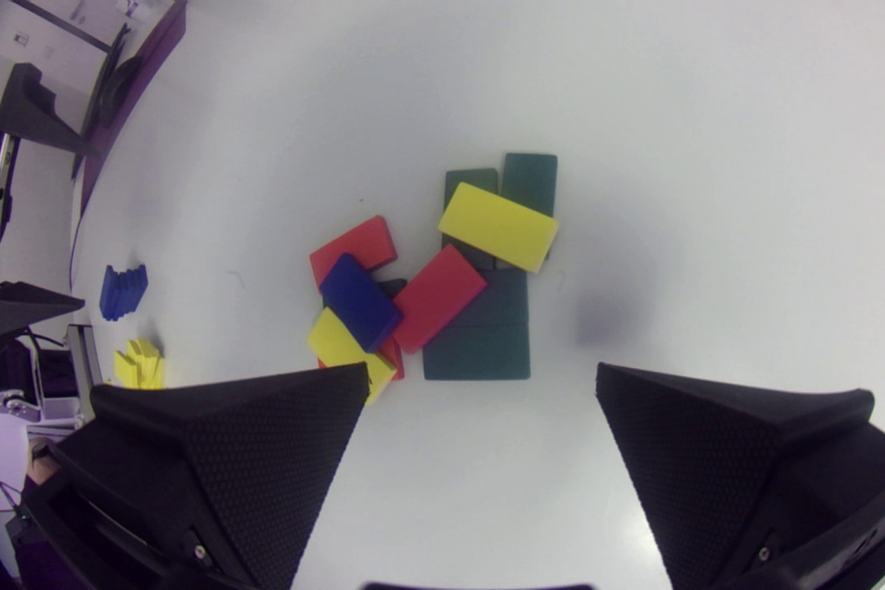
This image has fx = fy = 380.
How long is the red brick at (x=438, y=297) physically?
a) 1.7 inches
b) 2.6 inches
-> a) 1.7 inches
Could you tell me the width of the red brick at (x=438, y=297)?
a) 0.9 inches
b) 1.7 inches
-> a) 0.9 inches
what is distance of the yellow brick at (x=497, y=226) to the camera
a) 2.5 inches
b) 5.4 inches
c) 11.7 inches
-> b) 5.4 inches
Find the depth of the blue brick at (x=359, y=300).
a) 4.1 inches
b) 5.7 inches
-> b) 5.7 inches
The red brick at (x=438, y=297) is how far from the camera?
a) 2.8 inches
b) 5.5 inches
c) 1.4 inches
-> b) 5.5 inches
